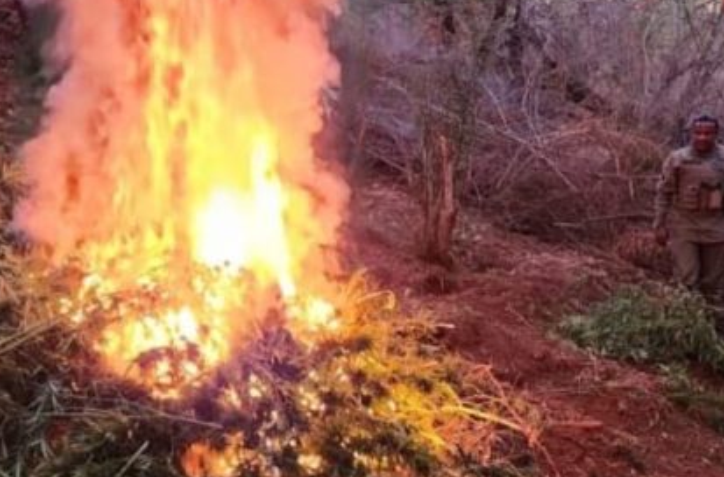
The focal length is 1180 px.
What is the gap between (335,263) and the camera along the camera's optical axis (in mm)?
6381

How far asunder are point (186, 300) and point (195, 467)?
874mm

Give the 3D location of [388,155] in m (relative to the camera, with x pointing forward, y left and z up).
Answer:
(12.20, -0.26, 0.85)

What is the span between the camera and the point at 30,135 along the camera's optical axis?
718 centimetres

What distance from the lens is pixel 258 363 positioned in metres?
4.71

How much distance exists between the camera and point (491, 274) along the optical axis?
9.61 metres

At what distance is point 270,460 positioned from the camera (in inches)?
166

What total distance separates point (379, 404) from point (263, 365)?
19.1 inches

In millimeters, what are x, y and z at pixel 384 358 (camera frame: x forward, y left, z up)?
(5055, -93, -511)

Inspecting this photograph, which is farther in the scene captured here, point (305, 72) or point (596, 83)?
point (596, 83)

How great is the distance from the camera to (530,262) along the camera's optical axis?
1034 centimetres

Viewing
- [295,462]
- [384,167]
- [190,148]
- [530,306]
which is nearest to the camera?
[295,462]

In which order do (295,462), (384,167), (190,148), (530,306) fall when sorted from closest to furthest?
(295,462)
(190,148)
(530,306)
(384,167)

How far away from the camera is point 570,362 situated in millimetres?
7317

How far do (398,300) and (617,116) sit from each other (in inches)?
215

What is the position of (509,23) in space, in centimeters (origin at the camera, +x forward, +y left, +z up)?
(1226, -148, 219)

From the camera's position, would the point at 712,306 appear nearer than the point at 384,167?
Yes

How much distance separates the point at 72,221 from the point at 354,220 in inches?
180

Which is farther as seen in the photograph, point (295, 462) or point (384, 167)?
point (384, 167)

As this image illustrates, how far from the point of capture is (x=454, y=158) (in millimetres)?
9618

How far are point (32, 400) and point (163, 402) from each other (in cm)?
55

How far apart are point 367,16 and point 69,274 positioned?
746cm

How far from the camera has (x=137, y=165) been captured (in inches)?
223
